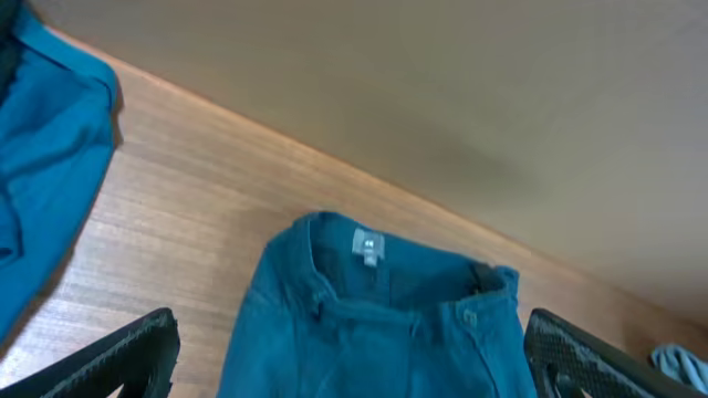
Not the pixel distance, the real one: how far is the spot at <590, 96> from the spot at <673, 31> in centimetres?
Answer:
The actual distance between the spot at <590, 96> and the spot at <673, 31> is close to 7.0 cm.
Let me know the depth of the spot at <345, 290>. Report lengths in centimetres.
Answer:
The spot at <345, 290> lies at roughly 37.2 cm from the camera.
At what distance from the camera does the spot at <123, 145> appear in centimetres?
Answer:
From the look of it, the spot at <123, 145> is 34.7 cm from the camera.
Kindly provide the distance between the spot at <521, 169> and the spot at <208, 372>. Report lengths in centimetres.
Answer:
Going straight from the spot at <521, 169> to the spot at <208, 372> covers 38.4 cm.
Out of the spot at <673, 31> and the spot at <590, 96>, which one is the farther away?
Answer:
Between the spot at <673, 31> and the spot at <590, 96>, the more distant from the lens is the spot at <590, 96>.
